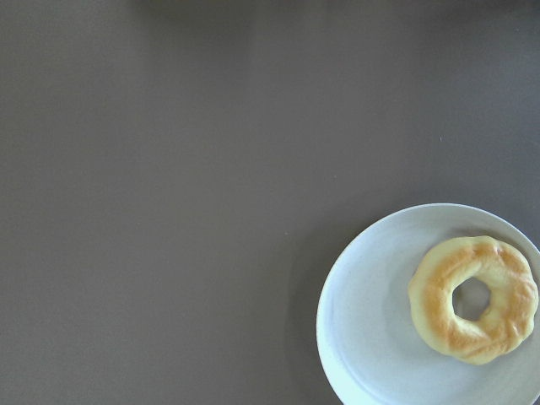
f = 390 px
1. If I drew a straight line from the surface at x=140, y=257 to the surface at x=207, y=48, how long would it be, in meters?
around 0.190 m
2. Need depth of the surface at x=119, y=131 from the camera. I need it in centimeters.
around 33.9 cm
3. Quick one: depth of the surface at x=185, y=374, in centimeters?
around 34.3 cm
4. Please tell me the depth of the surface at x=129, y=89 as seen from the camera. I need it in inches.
around 13.3 in
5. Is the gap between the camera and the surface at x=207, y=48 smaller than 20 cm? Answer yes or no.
no
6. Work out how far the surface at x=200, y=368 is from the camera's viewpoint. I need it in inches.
around 13.5 in
